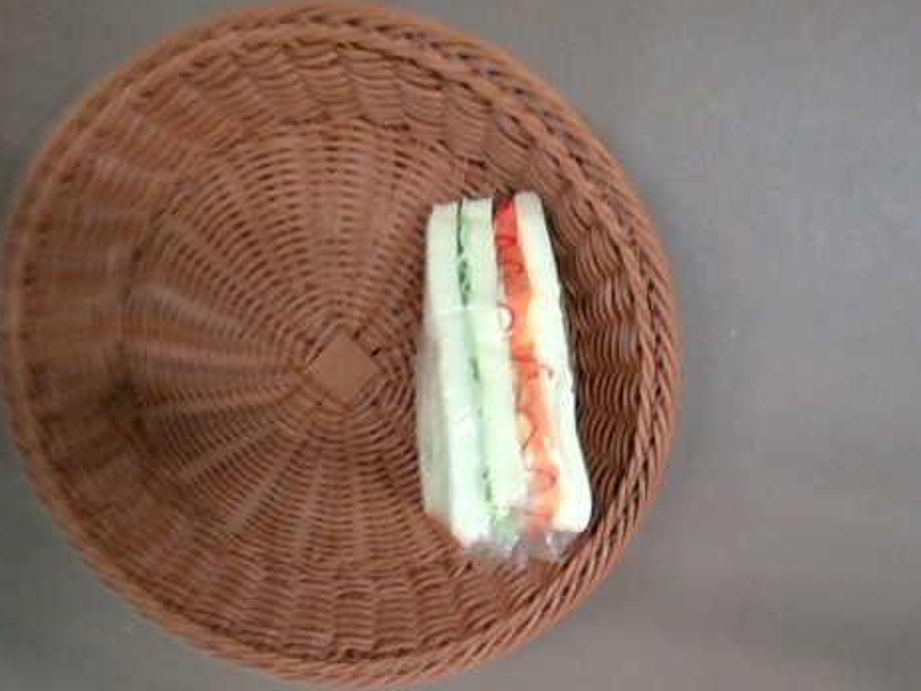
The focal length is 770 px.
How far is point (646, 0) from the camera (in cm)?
32.0
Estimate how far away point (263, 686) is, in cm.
43.5
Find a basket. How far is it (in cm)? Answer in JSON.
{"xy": [207, 380], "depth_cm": 36.4}
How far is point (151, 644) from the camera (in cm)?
43.1
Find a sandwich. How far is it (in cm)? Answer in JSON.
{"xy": [501, 372], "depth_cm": 28.2}
